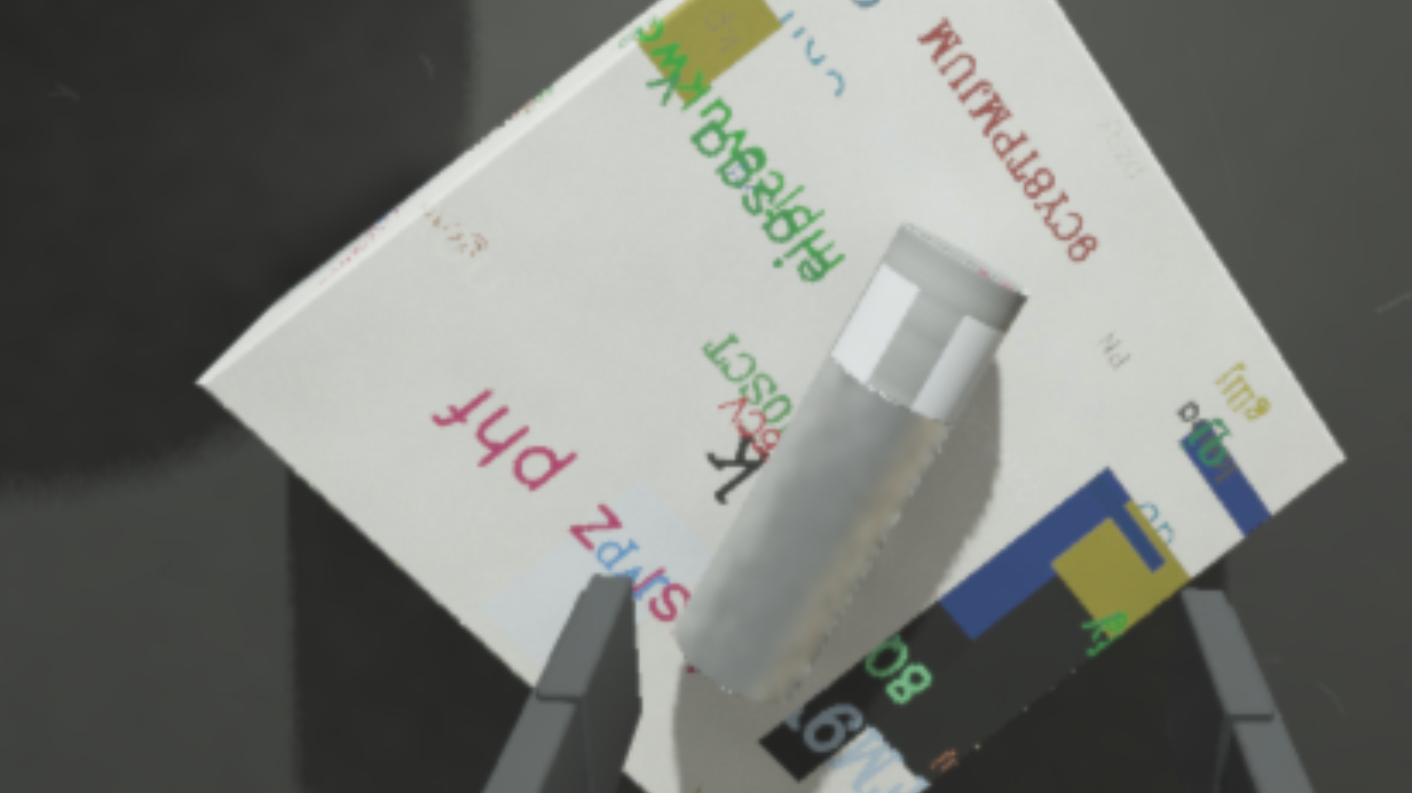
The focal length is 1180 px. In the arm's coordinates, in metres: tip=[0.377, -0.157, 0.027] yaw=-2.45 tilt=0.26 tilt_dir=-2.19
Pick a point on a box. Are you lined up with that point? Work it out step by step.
Box: pixel (709, 300)
Spot straight below the gripper: (864, 562)
Offset right in the picture: about -0.020 m
Offset up in the picture: about 0.035 m
Picture right, in the arm's axes = (cos(yaw), sin(yaw)) = (cos(-2.45), sin(-2.45)) = (-0.770, -0.638)
Picture up, in the arm's axes = (-sin(yaw), cos(yaw)) = (0.638, -0.770)
Move = offset right * picture right + offset up * picture up = -0.020 * (-0.770, -0.638) + 0.035 * (0.638, -0.770) = (0.038, -0.014) m
New position = tip + move = (0.377, -0.157) + (0.038, -0.014) = (0.415, -0.171) m
Length of the move = sqrt(0.038^2 + (-0.014)^2) = 0.040 m
Lined up (within 0.02 m)? 0.040 >= 0.02, so no
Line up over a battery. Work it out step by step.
Battery: pixel (846, 465)
Spot straight below the gripper: (864, 562)
Offset right in the picture: about -0.003 m
Offset up in the picture: about 0.017 m
Picture right, in the arm's axes = (cos(yaw), sin(yaw)) = (cos(-2.45), sin(-2.45)) = (-0.770, -0.638)
Picture up, in the arm's axes = (-sin(yaw), cos(yaw)) = (0.638, -0.770)
Move = offset right * picture right + offset up * picture up = -0.003 * (-0.770, -0.638) + 0.017 * (0.638, -0.770) = (0.013, -0.011) m
New position = tip + move = (0.377, -0.157) + (0.013, -0.011) = (0.390, -0.168) m
Length of the move = sqrt(0.013^2 + (-0.011)^2) = 0.017 m
Lined up before the move (within 0.02 m)? 0.017 < 0.02, so yes
